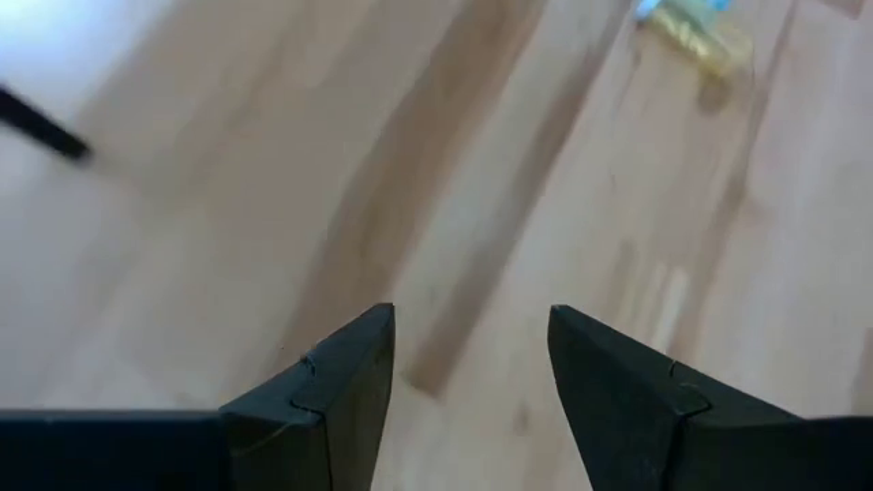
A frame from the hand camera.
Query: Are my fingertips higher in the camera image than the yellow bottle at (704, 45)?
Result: No
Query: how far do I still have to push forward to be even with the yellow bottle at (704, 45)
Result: 18.6 centimeters
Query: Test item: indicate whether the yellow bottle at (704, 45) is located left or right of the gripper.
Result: Right
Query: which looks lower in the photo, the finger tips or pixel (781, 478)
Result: Pixel (781, 478)
